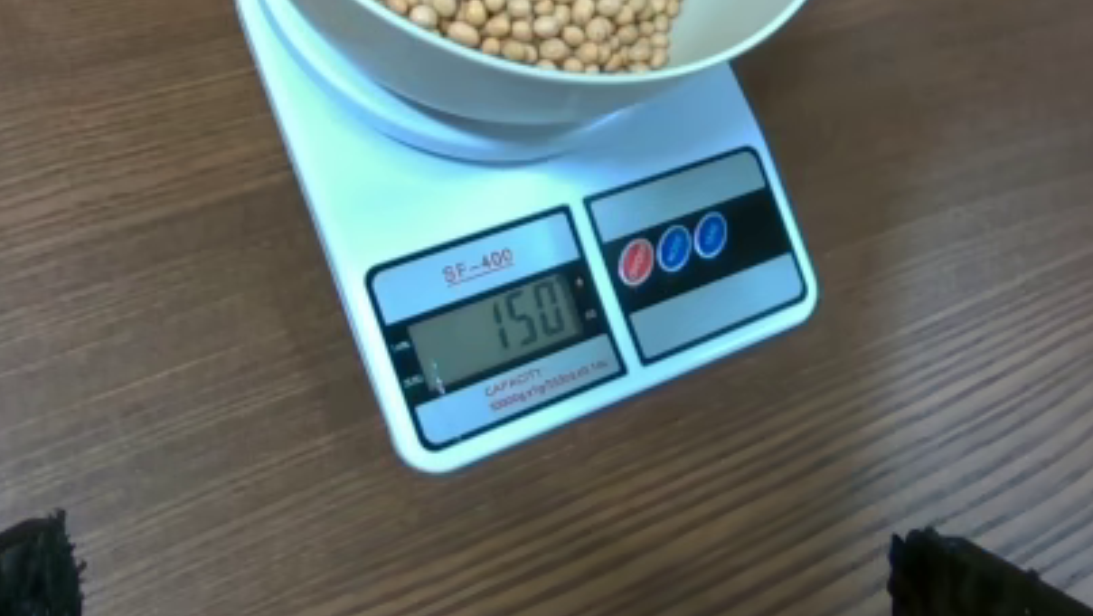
To fit around the display at pixel (519, 318), the fingers should spread 19mm.
Along its longest axis, the display at pixel (519, 318) measures 50mm.
The camera depth at the display at pixel (519, 318) is 263mm.
